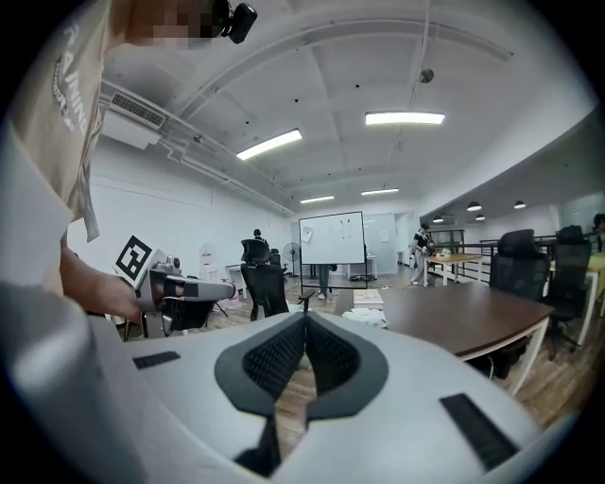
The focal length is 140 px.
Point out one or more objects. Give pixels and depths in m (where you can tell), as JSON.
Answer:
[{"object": "pack", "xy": [365, 318], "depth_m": 0.564}, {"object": "desk", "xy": [454, 321]}]

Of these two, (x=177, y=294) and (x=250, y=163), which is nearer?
(x=177, y=294)

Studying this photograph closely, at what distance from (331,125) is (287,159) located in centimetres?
167.8

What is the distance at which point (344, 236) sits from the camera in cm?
244.9

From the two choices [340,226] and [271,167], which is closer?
[340,226]

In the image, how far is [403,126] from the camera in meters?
2.335

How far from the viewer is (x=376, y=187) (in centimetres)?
520.1

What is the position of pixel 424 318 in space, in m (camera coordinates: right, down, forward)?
(0.576, 0.369, 0.524)

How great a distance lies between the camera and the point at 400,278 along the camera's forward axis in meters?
4.008

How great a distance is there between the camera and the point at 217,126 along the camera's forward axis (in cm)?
216.7

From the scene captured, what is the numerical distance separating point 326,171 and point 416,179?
3.386 metres

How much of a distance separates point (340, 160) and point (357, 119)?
158.5 centimetres

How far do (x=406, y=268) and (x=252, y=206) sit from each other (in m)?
6.273

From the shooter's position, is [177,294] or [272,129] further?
[272,129]

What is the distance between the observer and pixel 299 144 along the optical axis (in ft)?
10.486

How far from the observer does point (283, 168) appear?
4.322 meters

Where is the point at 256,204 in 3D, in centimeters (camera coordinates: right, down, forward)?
(-167.0, -126.5, 456.5)

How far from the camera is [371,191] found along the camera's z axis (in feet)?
13.834
